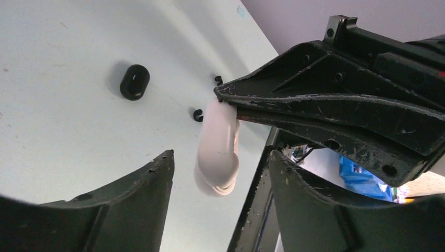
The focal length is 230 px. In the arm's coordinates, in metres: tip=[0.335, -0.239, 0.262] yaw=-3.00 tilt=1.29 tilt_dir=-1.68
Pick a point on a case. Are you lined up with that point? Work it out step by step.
Case: pixel (216, 158)
Going straight down, the gripper lands at: (221, 155)
Error right in the image ~ -0.014 m
Error up in the image ~ -0.005 m
Image right, in the arm's axes = (cos(yaw), sin(yaw)) = (cos(-3.00), sin(-3.00)) = (-0.990, -0.141)
Image up, in the arm's axes = (-sin(yaw), cos(yaw)) = (0.141, -0.990)
Move = error right * image right + error up * image up = -0.014 * (-0.990, -0.141) + (-0.005) * (0.141, -0.990) = (0.013, 0.007) m
Goal = tip + move = (0.335, -0.239) + (0.013, 0.007) = (0.348, -0.232) m
Distance to move = sqrt(0.013**2 + 0.007**2) = 0.015 m
Lined up (within 0.02 m)? 0.015 < 0.02, so yes
